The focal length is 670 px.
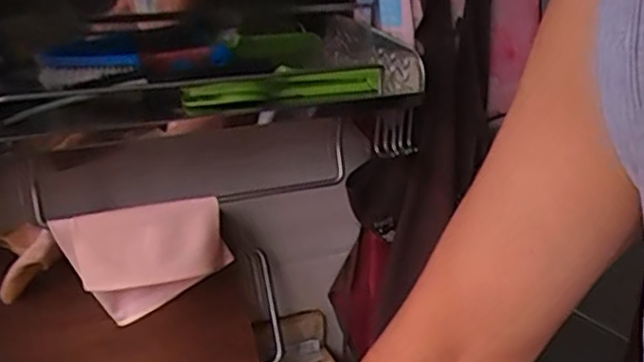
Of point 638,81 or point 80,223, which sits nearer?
point 638,81

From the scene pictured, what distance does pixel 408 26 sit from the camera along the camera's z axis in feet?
2.151

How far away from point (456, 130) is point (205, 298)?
31.0cm

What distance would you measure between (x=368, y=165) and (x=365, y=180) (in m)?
0.017

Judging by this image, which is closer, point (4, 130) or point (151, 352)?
point (4, 130)

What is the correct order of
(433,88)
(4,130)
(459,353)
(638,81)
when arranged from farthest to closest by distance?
(433,88), (4,130), (459,353), (638,81)

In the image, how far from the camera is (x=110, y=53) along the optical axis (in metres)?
0.599

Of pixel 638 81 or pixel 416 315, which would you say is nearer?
pixel 638 81

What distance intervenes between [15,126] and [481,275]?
1.296ft

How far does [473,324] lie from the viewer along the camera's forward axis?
0.351 m

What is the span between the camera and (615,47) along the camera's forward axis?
246 mm

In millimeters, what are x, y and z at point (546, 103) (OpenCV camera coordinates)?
(103, -35, 305)

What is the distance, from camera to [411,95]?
0.640 m

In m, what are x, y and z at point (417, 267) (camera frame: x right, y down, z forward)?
(0.104, 0.095, 0.732)

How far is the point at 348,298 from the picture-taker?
2.727 feet

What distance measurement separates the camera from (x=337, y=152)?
2.080 ft

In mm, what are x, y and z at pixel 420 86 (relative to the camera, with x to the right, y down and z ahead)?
(94, -90, 638)

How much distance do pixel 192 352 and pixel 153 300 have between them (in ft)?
0.396

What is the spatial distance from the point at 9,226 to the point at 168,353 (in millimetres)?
197

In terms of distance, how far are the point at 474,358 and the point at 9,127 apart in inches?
15.74

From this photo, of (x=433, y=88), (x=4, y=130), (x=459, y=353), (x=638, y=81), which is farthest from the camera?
(x=433, y=88)

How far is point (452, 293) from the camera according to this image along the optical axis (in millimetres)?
359

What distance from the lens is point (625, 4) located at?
241 millimetres
